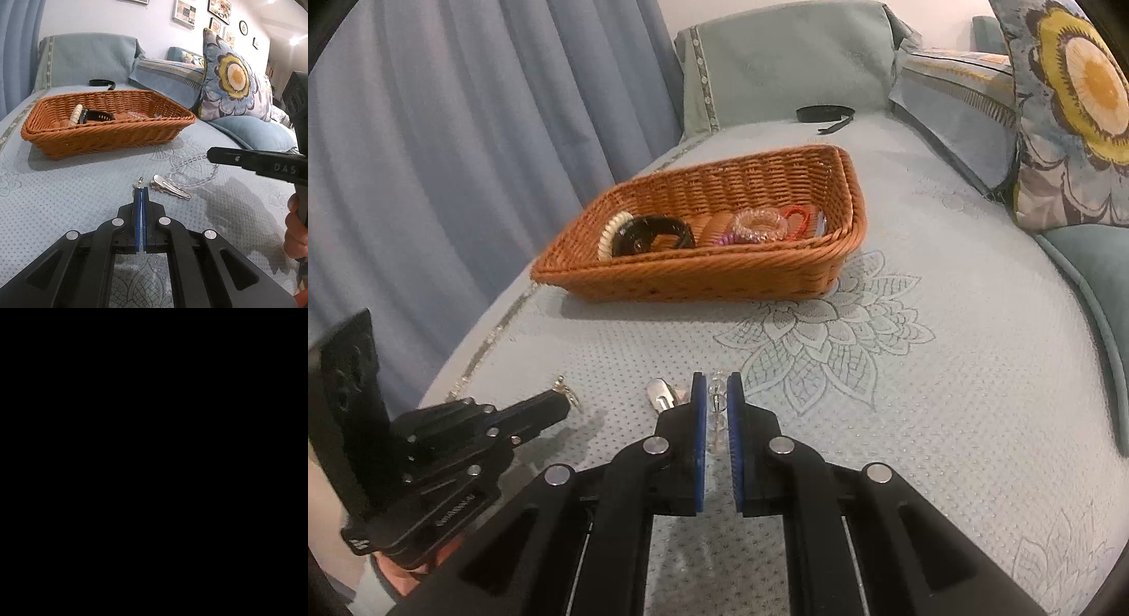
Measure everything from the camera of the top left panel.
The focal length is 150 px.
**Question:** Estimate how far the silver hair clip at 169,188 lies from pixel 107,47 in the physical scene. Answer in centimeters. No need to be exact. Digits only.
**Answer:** 117

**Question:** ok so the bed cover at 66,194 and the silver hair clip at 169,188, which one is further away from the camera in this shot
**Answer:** silver hair clip

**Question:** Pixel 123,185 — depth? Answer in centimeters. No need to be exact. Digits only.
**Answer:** 18

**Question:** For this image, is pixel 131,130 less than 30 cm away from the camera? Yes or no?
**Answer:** yes

